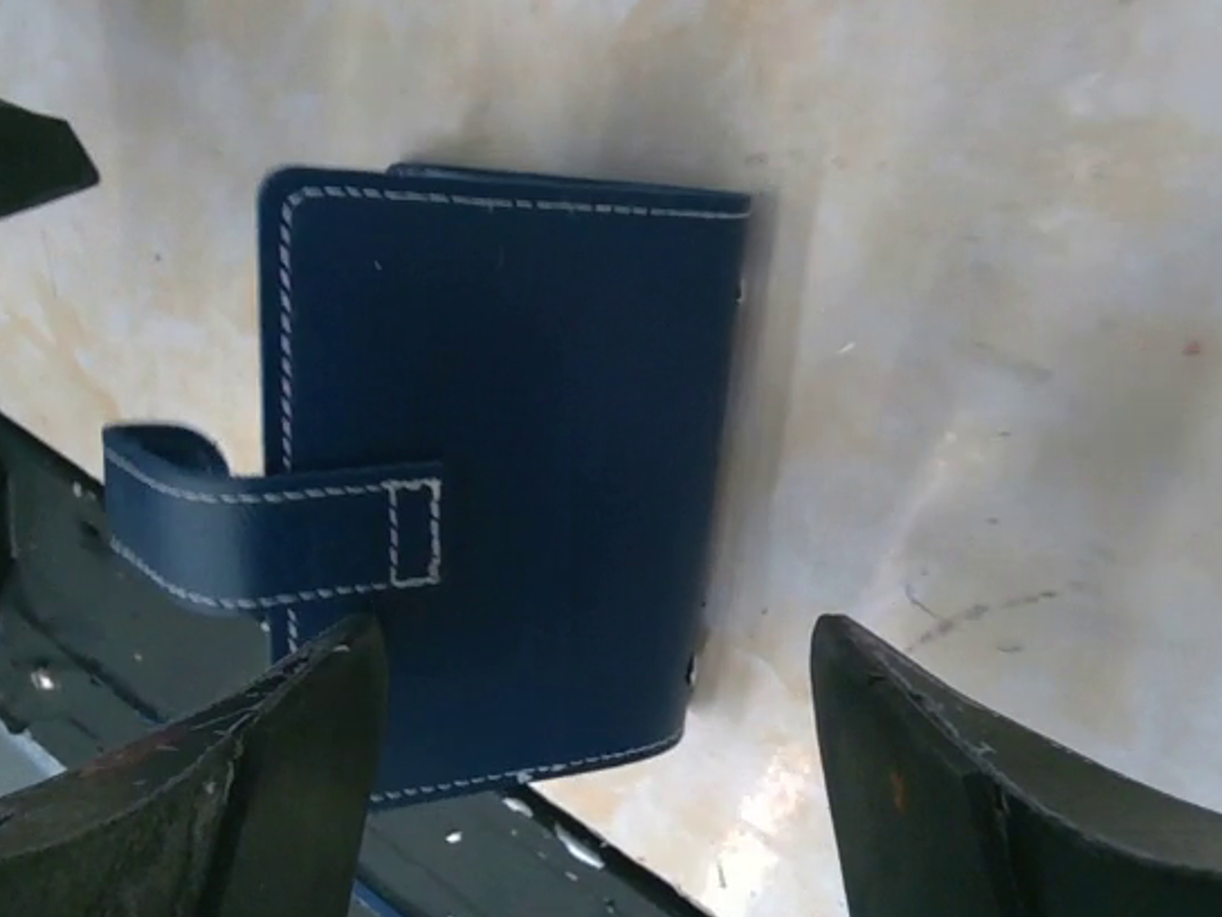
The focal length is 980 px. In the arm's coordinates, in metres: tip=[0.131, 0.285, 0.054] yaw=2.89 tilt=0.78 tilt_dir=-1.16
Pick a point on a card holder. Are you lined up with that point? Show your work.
Card holder: pixel (502, 304)
Where the gripper would land if it went straight down: (691, 574)
Offset right in the image ≈ -0.017 m
Offset up in the image ≈ 0.048 m
Image right, in the arm's axes = (cos(yaw), sin(yaw)) = (cos(2.89), sin(2.89)) = (-0.969, 0.249)
Image up, in the arm's axes = (-sin(yaw), cos(yaw)) = (-0.249, -0.969)
Move = offset right · image right + offset up · image up = -0.017 · (-0.969, 0.249) + 0.048 · (-0.249, -0.969) = (0.005, -0.051) m
Goal = tip + move = (0.131, 0.285) + (0.005, -0.051) = (0.136, 0.234) m
Distance to move = √(0.005² + (-0.051)²) = 0.051 m
Lined up (within 0.02 m)? 0.051 ≥ 0.02, so no
